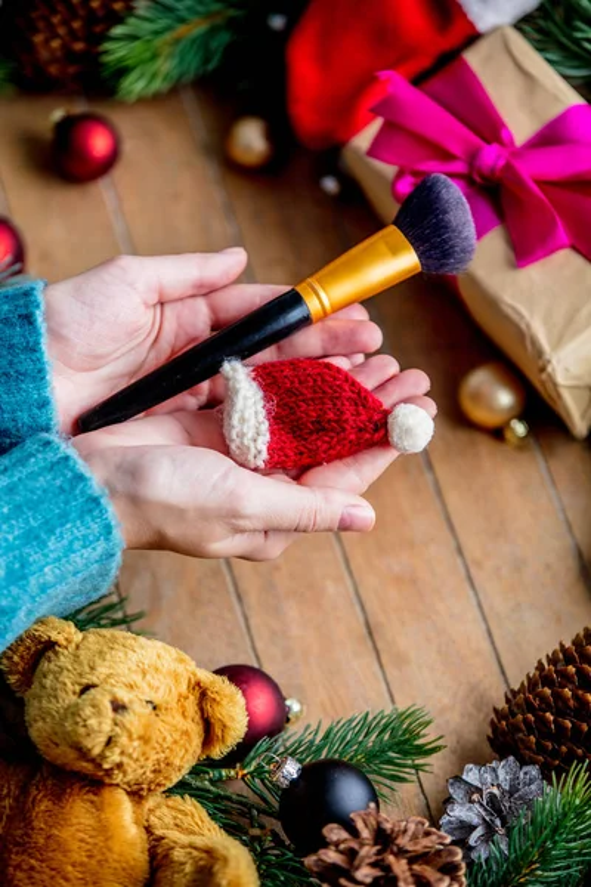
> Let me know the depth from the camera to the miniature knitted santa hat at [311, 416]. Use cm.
about 62.2 cm
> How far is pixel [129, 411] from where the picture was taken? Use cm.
about 62.4 cm
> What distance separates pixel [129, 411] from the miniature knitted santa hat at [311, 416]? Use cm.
about 7.6 cm
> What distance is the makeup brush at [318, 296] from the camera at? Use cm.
about 62.6 cm
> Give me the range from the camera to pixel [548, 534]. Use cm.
about 70.4 cm
